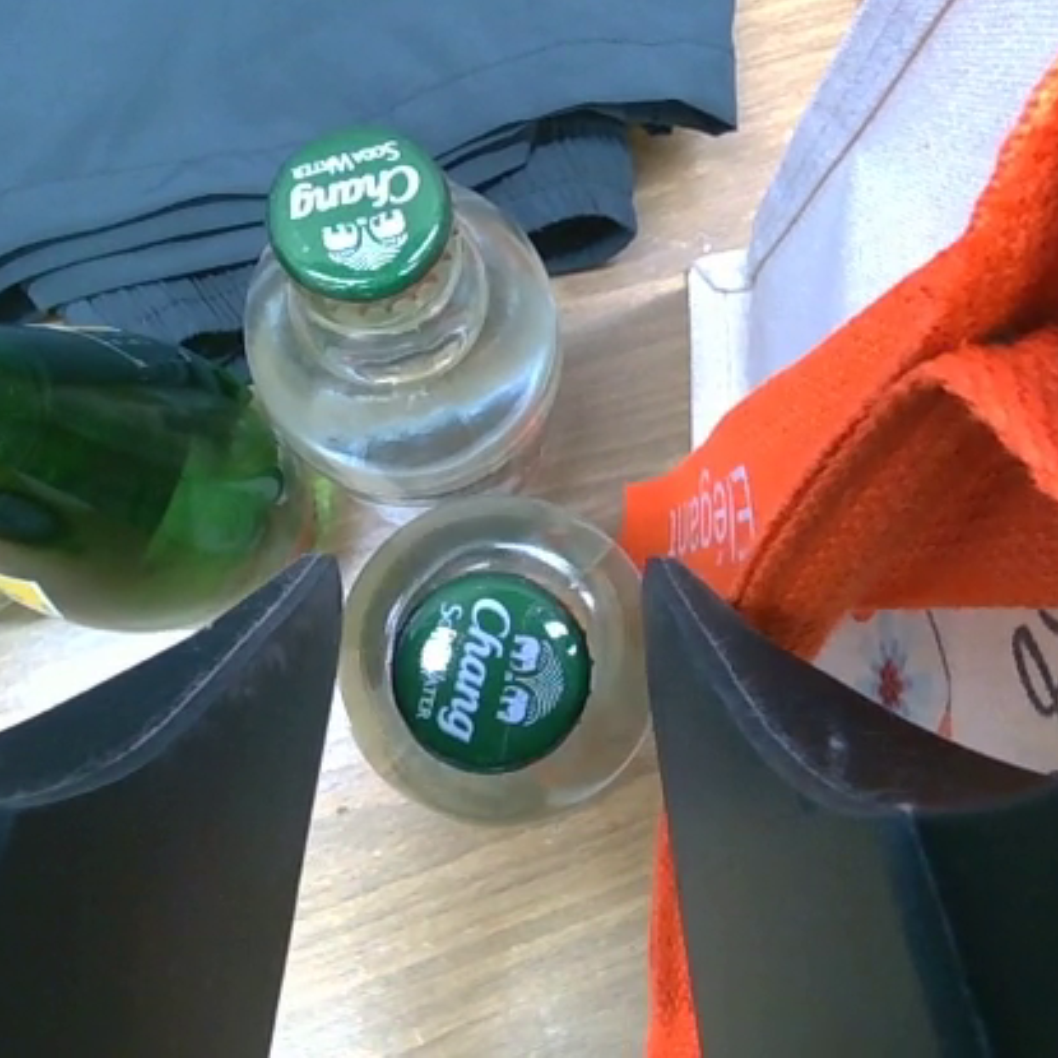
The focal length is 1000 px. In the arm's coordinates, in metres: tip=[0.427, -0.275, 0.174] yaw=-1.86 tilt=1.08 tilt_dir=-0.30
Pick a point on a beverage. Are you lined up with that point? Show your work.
Beverage: pixel (488, 661)
Spot straight below the gripper: (489, 584)
Error right in the image ≈ 0.000 m
Error up in the image ≈ -0.011 m
Image right, in the arm's axes = (cos(yaw), sin(yaw)) = (cos(-1.86), sin(-1.86)) = (-0.285, -0.958)
Image up, in the arm's axes = (-sin(yaw), cos(yaw)) = (0.958, -0.285)
Move = error right · image right + error up · image up = 0.000 · (-0.285, -0.958) + (-0.011) · (0.958, -0.285) = (-0.011, 0.003) m
New position = tip + move = (0.427, -0.275) + (-0.011, 0.003) = (0.416, -0.272) m
Length of the move = √((-0.011)² + 0.003²) = 0.011 m
Lined up (within 0.02 m)? 0.011 < 0.02, so yes
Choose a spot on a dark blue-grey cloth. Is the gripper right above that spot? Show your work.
Dark blue-grey cloth: pixel (274, 14)
Spot straight below the gripper: (489, 584)
Error right in the image ≈ -0.069 m
Error up in the image ≈ 0.182 m
Image right, in the arm's axes = (cos(yaw), sin(yaw)) = (cos(-1.86), sin(-1.86)) = (-0.285, -0.958)
Image up, in the arm's axes = (-sin(yaw), cos(yaw)) = (0.958, -0.285)
Move = error right · image right + error up · image up = -0.069 · (-0.285, -0.958) + 0.182 · (0.958, -0.285) = (0.194, 0.014) m
New position = tip + move = (0.427, -0.275) + (0.194, 0.014) = (0.621, -0.261) m
Length of the move = √(0.194² + 0.014²) = 0.195 m
Lined up (within 0.02 m)? 0.195 ≥ 0.02, so no
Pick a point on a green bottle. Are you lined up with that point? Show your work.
Green bottle: pixel (19, 475)
Spot straight below the gripper: (489, 584)
Error right in the image ≈ -0.076 m
Error up in the image ≈ 0.018 m
Image right, in the arm's axes = (cos(yaw), sin(yaw)) = (cos(-1.86), sin(-1.86)) = (-0.285, -0.958)
Image up, in the arm's axes = (-sin(yaw), cos(yaw)) = (0.958, -0.285)
Move = error right · image right + error up · image up = -0.076 · (-0.285, -0.958) + 0.018 · (0.958, -0.285) = (0.039, 0.068) m
New position = tip + move = (0.427, -0.275) + (0.039, 0.068) = (0.466, -0.207) m
Length of the move = √(0.039² + 0.068²) = 0.078 m
Lined up (within 0.02 m)? 0.078 ≥ 0.02, so no
